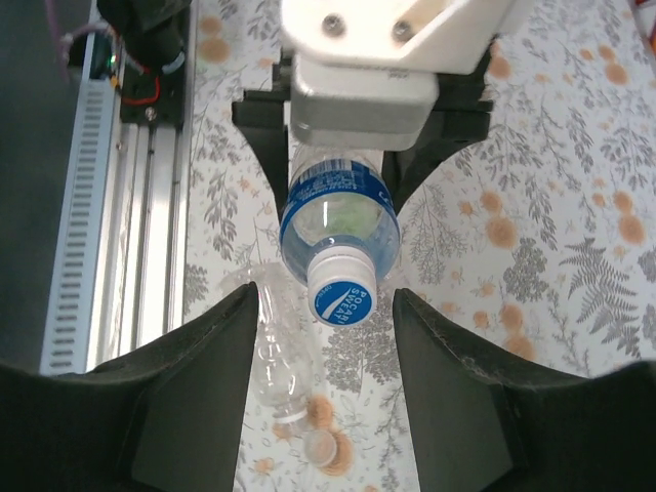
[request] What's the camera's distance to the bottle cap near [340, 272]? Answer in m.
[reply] about 0.166 m
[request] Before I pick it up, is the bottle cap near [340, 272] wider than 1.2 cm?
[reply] yes
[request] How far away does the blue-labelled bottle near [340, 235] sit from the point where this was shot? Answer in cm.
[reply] about 19.5 cm
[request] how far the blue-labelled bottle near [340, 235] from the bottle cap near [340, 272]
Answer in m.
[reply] about 0.033 m
